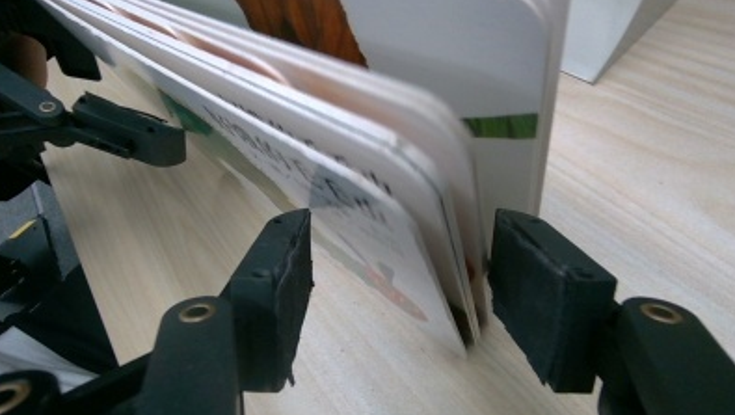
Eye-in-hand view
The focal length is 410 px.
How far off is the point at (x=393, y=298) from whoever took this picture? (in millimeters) Its depth is about 170 mm.
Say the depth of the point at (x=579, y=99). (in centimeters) It's about 19.9 cm away.
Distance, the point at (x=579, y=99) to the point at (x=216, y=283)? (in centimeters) They're about 20.8 cm apart.
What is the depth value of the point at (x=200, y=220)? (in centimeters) 23.9 cm, roughly.
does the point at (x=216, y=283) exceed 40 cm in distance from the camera no
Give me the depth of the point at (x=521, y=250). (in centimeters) Roughly 8.2 cm.
